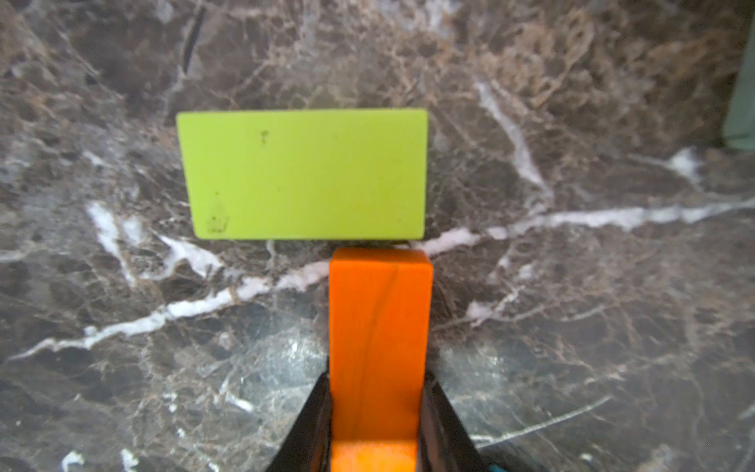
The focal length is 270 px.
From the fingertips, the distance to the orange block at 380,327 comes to 3.4 cm.
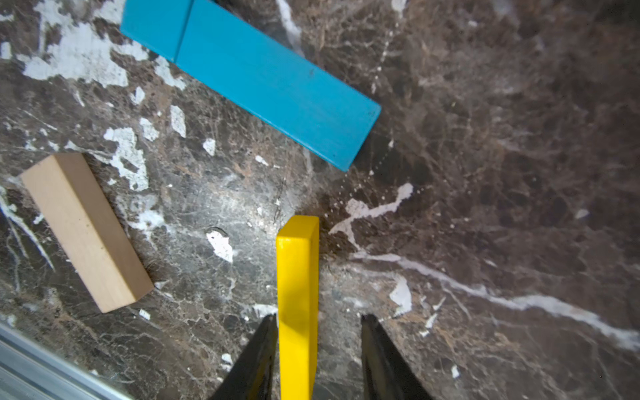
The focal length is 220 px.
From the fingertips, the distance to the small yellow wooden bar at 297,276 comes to 2.2 cm.
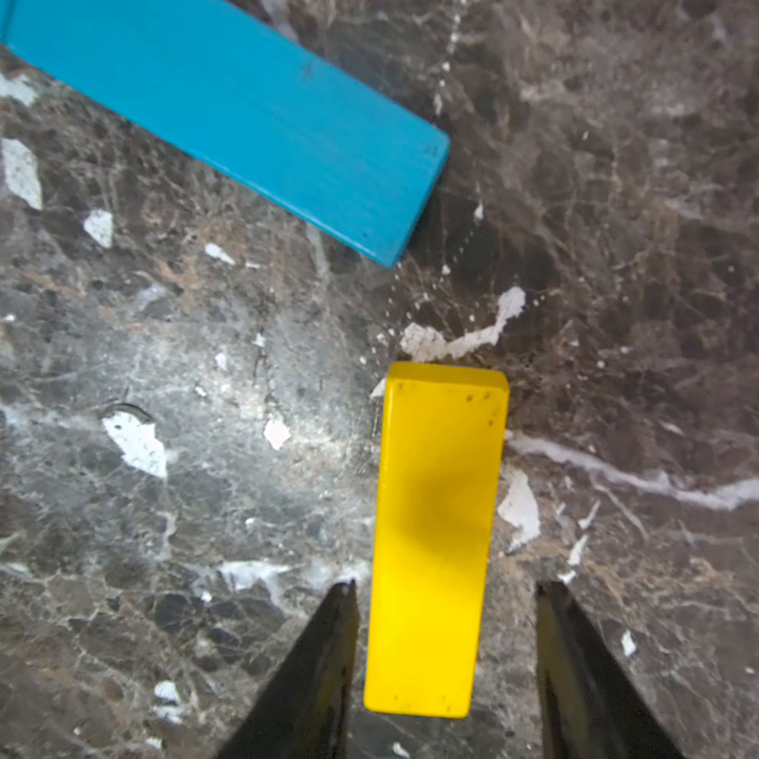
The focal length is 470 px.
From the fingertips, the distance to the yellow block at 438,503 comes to 2.0 cm.
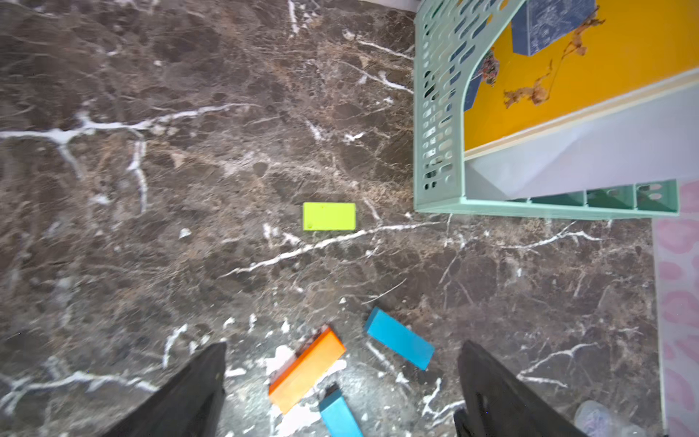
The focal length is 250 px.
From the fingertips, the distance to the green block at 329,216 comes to 19.5 cm.
